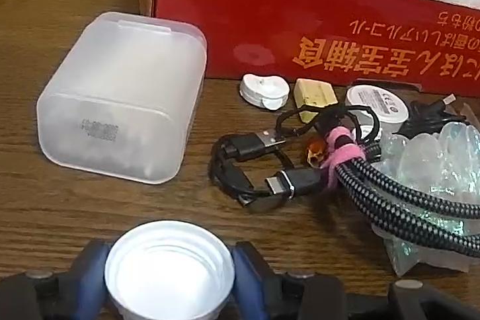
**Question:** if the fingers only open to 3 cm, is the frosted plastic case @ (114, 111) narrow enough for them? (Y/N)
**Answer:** N.

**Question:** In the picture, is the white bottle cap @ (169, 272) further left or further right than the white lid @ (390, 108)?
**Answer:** Left.

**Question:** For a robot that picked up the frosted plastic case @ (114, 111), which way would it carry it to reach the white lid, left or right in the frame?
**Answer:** Right.

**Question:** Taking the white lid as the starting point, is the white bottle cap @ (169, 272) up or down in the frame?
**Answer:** Down.

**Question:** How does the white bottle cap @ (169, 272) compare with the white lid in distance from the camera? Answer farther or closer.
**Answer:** Closer.

